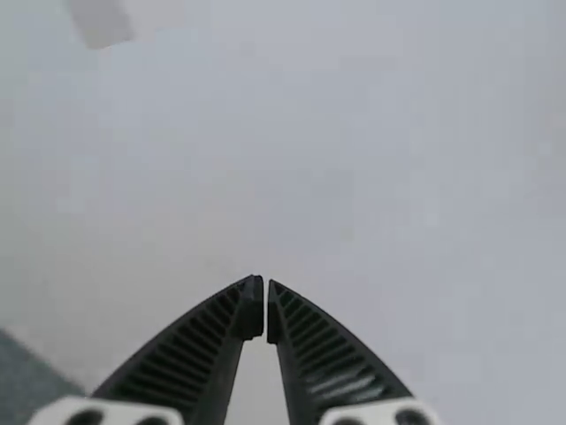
**I'm trying to tell which is farther from the camera, pixel <302, 59> or pixel <399, 320>.**
Pixel <399, 320>.

**Between pixel <367, 249> and pixel <18, 27>, which is at greater depth?**
Pixel <367, 249>.

**Please tell me the depth of pixel <474, 412> as seen from the camera. [centimetres]**
Approx. 61.8 centimeters.

**which one is more distant pixel <405, 336> or pixel <60, 152>**
Pixel <405, 336>.

